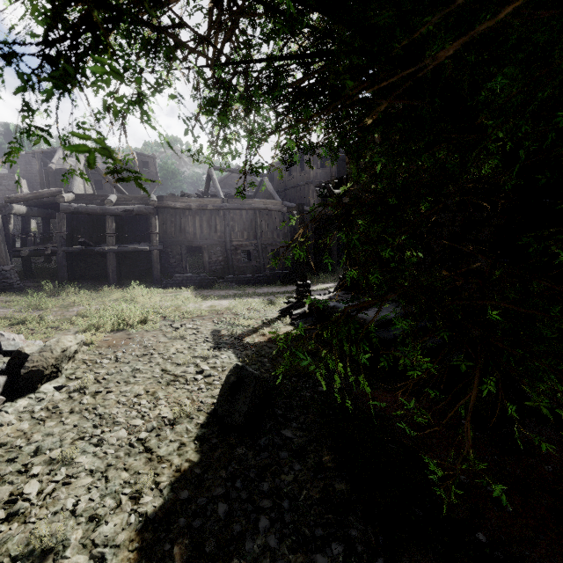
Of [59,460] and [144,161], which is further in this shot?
[144,161]

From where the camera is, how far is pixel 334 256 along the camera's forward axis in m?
25.0

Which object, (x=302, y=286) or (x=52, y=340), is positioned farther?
(x=302, y=286)

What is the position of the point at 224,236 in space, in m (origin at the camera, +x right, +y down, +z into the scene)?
(-4.15, -3.32, 20.61)

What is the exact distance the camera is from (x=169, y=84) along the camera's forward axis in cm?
69

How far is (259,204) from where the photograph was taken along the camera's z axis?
2139cm

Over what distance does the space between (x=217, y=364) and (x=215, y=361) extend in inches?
5.8

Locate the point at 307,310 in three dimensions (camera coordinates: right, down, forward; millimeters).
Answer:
(1053, 1196, 11422)

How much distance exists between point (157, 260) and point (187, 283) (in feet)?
7.94

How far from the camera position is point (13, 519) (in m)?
3.43

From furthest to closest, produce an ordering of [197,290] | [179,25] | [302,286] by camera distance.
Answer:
1. [197,290]
2. [302,286]
3. [179,25]

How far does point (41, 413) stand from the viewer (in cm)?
522

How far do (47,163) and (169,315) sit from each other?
33792 millimetres

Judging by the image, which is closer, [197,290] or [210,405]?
[210,405]

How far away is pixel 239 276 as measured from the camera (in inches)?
706

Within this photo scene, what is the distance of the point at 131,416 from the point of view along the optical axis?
526cm

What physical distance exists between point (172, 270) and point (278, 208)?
9103mm

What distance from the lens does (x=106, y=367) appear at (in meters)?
6.91

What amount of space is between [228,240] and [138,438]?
1696 cm

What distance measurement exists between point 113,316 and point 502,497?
1168 centimetres

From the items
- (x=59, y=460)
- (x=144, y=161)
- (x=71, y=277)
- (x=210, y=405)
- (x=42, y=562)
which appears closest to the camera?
(x=42, y=562)

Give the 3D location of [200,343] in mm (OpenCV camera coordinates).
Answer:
(-2500, 1905, 8648)

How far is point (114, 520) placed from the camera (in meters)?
3.49
